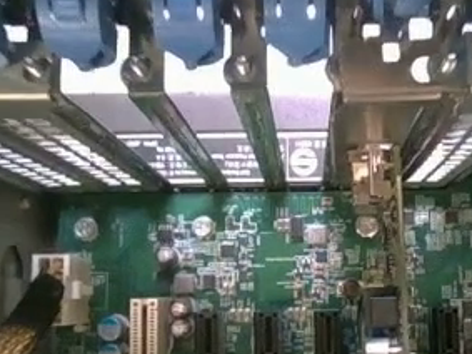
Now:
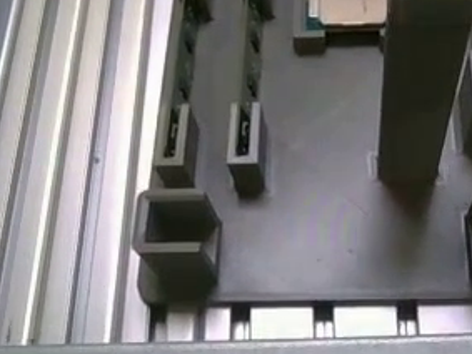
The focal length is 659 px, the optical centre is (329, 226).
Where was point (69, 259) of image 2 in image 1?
out of view
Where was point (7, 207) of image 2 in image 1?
out of view
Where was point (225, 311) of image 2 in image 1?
hidden
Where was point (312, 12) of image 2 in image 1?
out of view
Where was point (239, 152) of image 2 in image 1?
out of view
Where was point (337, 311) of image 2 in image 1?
hidden
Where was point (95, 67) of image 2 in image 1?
out of view
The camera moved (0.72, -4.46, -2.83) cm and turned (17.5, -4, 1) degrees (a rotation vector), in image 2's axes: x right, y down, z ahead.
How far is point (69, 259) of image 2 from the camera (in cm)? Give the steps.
Same point in image 1: out of view, so can't triangulate
Estimated depth ~ 32.6 cm
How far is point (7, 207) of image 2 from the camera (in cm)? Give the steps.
Same point in image 1: out of view, so can't triangulate
Estimated depth ~ 33.9 cm
